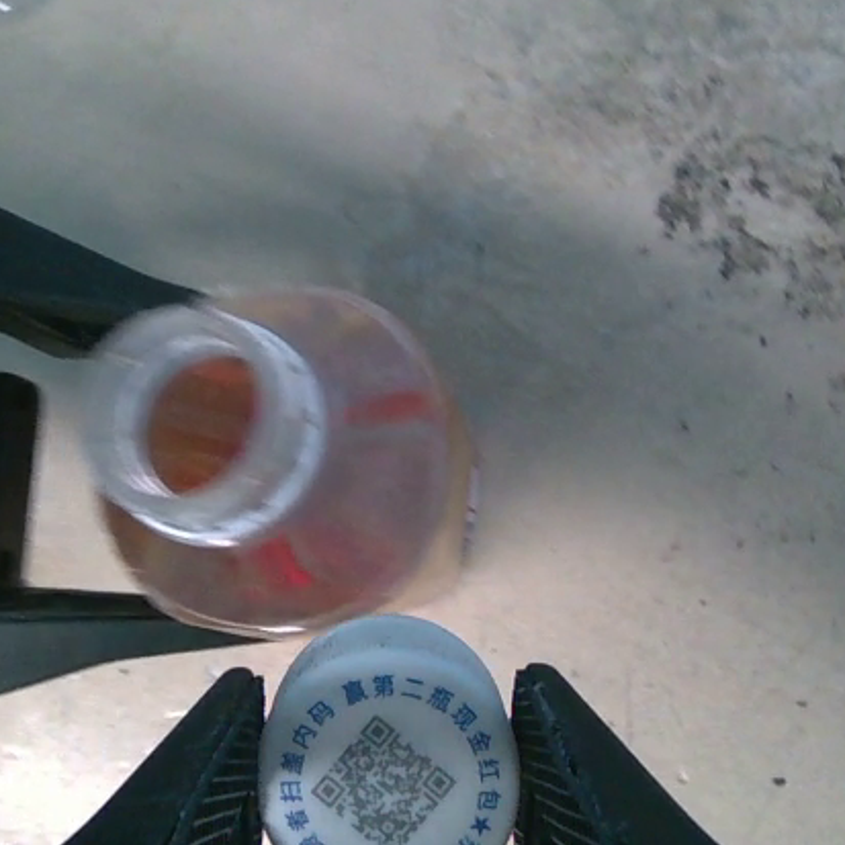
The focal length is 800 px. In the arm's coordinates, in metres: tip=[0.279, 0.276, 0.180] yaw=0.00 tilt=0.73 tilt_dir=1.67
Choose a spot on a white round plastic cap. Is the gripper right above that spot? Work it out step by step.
White round plastic cap: pixel (387, 788)
Spot straight below the gripper: (389, 708)
Error right in the picture: about 0.000 m
Error up in the picture: about -0.008 m
Picture right, in the arm's axes = (cos(yaw), sin(yaw)) = (cos(0.00), sin(0.00)) = (1.000, 0.000)
Picture up, in the arm's axes = (-sin(yaw), cos(yaw)) = (0.000, 1.000)
Move = error right * picture right + error up * picture up = 0.000 * (1.000, 0.000) + (-0.008) * (0.000, 1.000) = (0.000, -0.008) m
Target = tip + move = (0.279, 0.276) + (0.000, -0.008) = (0.279, 0.268) m
Distance to move = sqrt(0.000^2 + (-0.008)^2) = 0.008 m
Lined up (within 0.02 m)? 0.008 < 0.02, so yes
